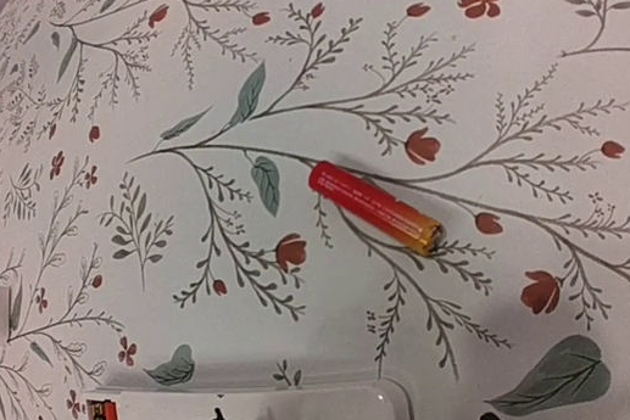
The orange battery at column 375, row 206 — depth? 11.6 centimetres.
